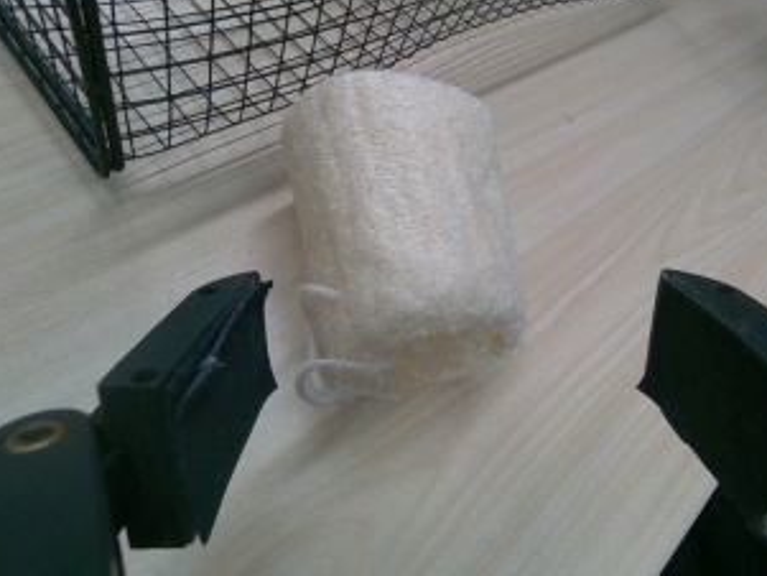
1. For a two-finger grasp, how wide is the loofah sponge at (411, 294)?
roughly 2.2 in
